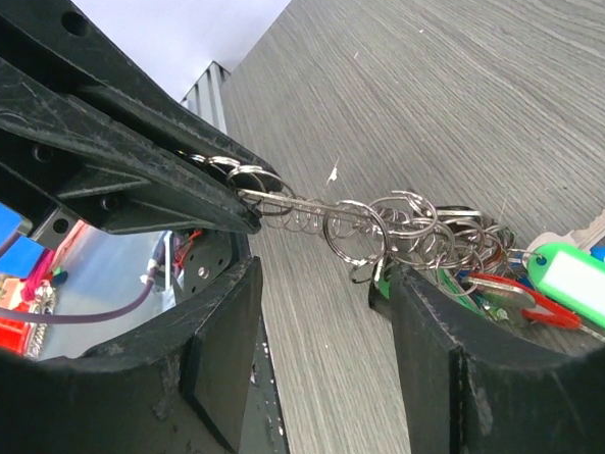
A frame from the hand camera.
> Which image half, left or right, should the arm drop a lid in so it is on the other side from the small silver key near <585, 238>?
left
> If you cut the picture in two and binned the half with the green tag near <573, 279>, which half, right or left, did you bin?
right
